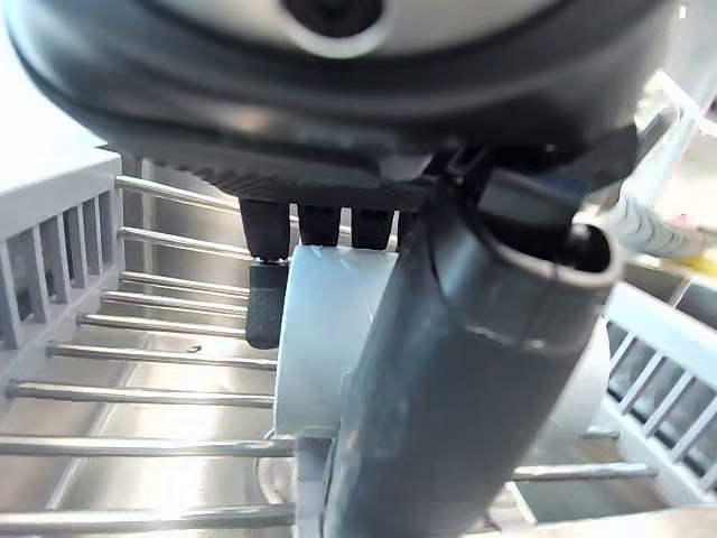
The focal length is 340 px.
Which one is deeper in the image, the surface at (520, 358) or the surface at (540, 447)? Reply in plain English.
That's the surface at (540, 447).

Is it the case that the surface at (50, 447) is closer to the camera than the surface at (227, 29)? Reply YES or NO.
NO

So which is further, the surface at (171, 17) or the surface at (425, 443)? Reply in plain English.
I'd go with the surface at (425, 443).

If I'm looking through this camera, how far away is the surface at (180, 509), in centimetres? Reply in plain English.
Estimated at 10.1 centimeters.

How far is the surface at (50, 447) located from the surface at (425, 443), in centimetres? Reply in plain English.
Somewhere around 11.6 centimeters.

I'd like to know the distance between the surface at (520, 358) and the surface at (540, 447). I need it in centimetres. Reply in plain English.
Looks like 8.6 centimeters.

